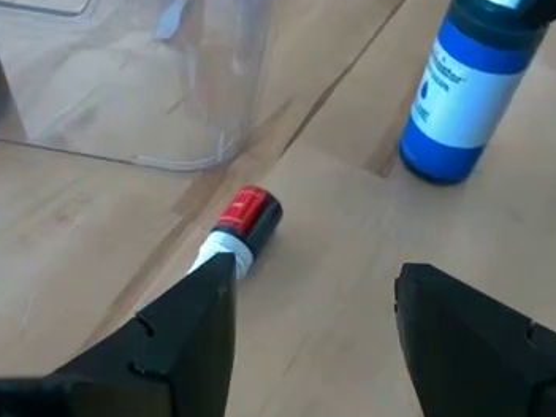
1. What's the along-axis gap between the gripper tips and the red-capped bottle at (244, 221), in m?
0.067 m
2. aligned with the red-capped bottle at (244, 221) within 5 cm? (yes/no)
yes
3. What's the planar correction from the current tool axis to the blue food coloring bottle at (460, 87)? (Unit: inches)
right by 2.3 in and up by 1.0 in
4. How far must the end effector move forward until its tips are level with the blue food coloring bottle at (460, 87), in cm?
9.2 cm
